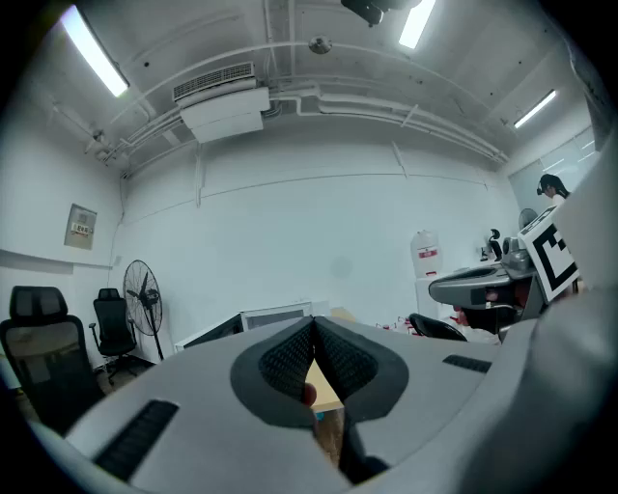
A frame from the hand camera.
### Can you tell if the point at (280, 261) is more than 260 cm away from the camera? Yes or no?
No

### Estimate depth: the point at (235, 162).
147.4 cm

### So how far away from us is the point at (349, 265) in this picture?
135.3 cm

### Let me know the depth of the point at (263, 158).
149.7 cm

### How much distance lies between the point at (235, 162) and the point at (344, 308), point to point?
198.2 cm

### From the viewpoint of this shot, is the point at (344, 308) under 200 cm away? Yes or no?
Yes

